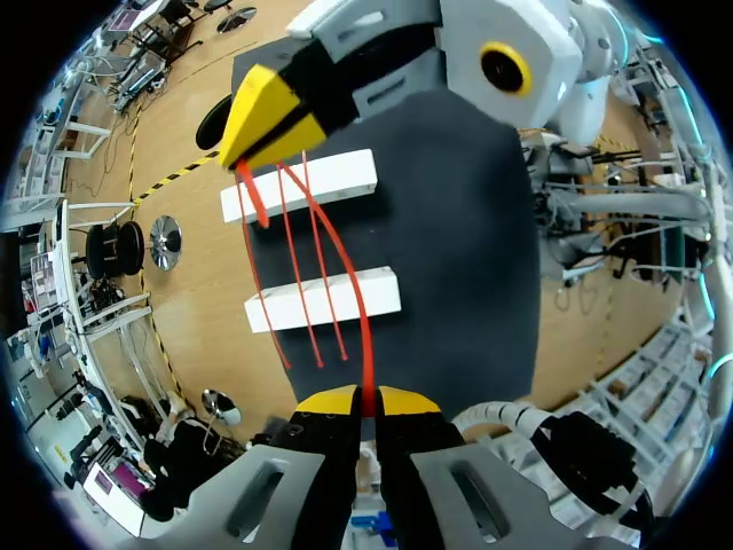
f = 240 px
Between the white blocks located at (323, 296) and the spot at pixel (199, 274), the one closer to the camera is the white blocks located at (323, 296).
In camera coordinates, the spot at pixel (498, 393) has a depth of 0.6 m.
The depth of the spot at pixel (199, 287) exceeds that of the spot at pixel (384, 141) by 0.8 m.
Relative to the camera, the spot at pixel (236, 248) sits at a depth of 1.2 m.
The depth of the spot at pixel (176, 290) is 1.3 m.
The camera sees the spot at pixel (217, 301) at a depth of 1.3 m.
